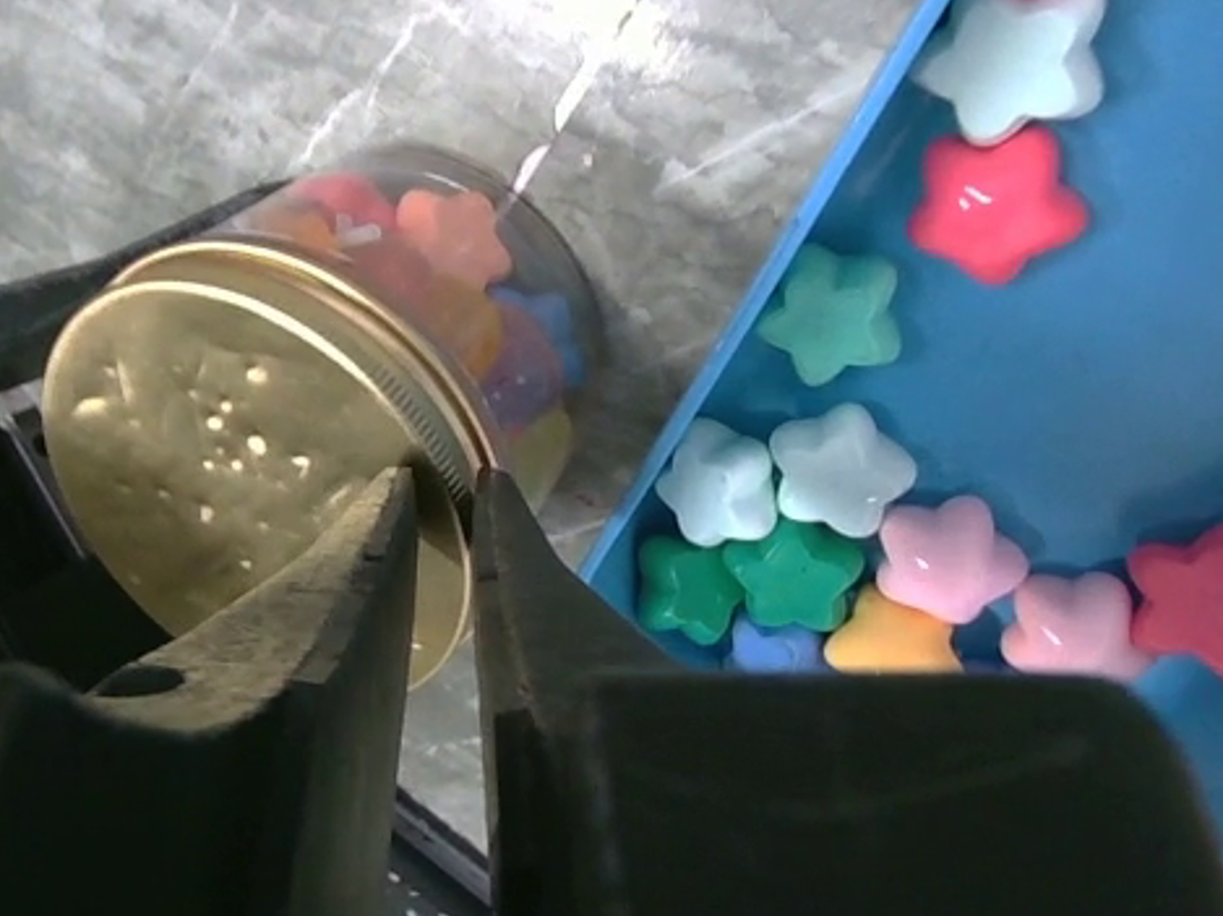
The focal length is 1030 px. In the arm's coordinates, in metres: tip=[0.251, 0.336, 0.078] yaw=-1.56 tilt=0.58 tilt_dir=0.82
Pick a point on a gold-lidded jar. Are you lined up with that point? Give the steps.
Gold-lidded jar: pixel (387, 314)
Spot straight below the gripper: (441, 494)
Error right in the picture ≈ -0.012 m
Error up in the picture ≈ 0.023 m
Picture right, in the arm's axes = (cos(yaw), sin(yaw)) = (cos(-1.56), sin(-1.56)) = (0.011, -1.000)
Picture up, in the arm's axes = (-sin(yaw), cos(yaw)) = (1.000, 0.011)
Move = error right * picture right + error up * picture up = -0.012 * (0.011, -1.000) + 0.023 * (1.000, 0.011) = (0.023, 0.012) m
New position = tip + move = (0.251, 0.336) + (0.023, 0.012) = (0.274, 0.348) m
Distance to move = sqrt(0.023^2 + 0.012^2) = 0.026 m
Lined up (within 0.02 m)? 0.026 >= 0.02, so no
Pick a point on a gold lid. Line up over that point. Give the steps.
Gold lid: pixel (230, 392)
Spot straight below the gripper: (441, 494)
Error right in the picture ≈ -0.033 m
Error up in the picture ≈ 0.011 m
Picture right, in the arm's axes = (cos(yaw), sin(yaw)) = (cos(-1.56), sin(-1.56)) = (0.011, -1.000)
Picture up, in the arm's axes = (-sin(yaw), cos(yaw)) = (1.000, 0.011)
Move = error right * picture right + error up * picture up = -0.033 * (0.011, -1.000) + 0.011 * (1.000, 0.011) = (0.011, 0.033) m
New position = tip + move = (0.251, 0.336) + (0.011, 0.033) = (0.262, 0.369) m
Distance to move = sqrt(0.011^2 + 0.033^2) = 0.035 m
Lined up before moving (within 0.02 m)? 0.035 >= 0.02, so no
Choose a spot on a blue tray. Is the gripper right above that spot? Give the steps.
Blue tray: pixel (1104, 397)
Spot straight below the gripper: (441, 494)
Error right in the picture ≈ 0.087 m
Error up in the picture ≈ 0.006 m
Picture right, in the arm's axes = (cos(yaw), sin(yaw)) = (cos(-1.56), sin(-1.56)) = (0.011, -1.000)
Picture up, in the arm's axes = (-sin(yaw), cos(yaw)) = (1.000, 0.011)
Move = error right * picture right + error up * picture up = 0.087 * (0.011, -1.000) + 0.006 * (1.000, 0.011) = (0.007, -0.087) m
New position = tip + move = (0.251, 0.336) + (0.007, -0.087) = (0.258, 0.249) m
Distance to move = sqrt(0.007^2 + (-0.087)^2) = 0.087 m
Lined up (within 0.02 m)? 0.087 >= 0.02, so no
